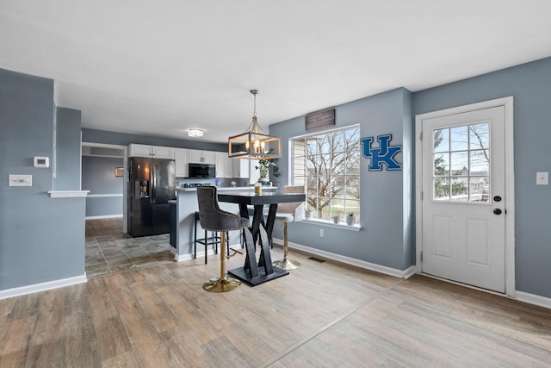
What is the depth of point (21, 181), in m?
2.732
